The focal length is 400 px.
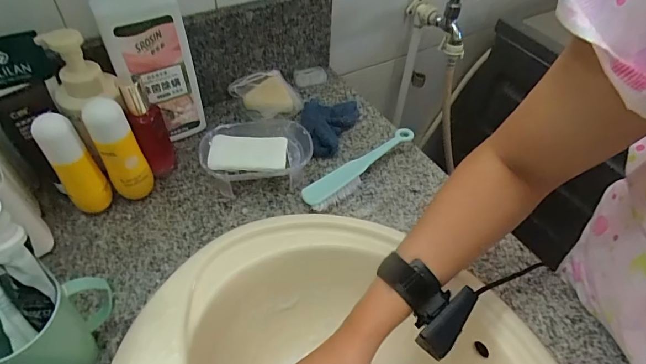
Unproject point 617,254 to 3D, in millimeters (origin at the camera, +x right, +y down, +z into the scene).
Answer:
(299, 74, 404)

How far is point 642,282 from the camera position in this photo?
1.202ft

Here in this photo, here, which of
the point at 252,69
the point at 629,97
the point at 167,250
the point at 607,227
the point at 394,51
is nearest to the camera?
the point at 629,97

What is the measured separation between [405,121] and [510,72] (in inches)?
10.79

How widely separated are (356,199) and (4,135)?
1.475 ft

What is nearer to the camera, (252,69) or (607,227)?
(607,227)

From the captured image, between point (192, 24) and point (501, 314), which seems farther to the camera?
point (192, 24)

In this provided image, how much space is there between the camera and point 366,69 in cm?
86.2

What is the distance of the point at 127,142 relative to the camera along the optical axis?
0.48 meters

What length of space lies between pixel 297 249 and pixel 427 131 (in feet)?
2.43

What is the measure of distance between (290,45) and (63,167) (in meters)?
0.40

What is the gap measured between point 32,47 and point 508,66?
2.944 feet

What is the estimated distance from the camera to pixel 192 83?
22.44 inches

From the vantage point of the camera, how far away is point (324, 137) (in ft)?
2.01

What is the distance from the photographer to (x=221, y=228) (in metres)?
0.53

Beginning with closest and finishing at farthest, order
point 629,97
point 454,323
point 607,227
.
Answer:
1. point 629,97
2. point 454,323
3. point 607,227

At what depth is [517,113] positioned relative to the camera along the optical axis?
0.35 meters

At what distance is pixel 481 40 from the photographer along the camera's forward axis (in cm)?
106.3

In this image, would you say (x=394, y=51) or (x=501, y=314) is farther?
(x=394, y=51)

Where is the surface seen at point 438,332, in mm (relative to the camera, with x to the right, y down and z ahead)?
(107, 140, 370)

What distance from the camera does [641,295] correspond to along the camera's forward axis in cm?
36.7

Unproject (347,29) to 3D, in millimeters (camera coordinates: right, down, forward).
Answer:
(48, -301, 789)

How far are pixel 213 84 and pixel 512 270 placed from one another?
519 mm
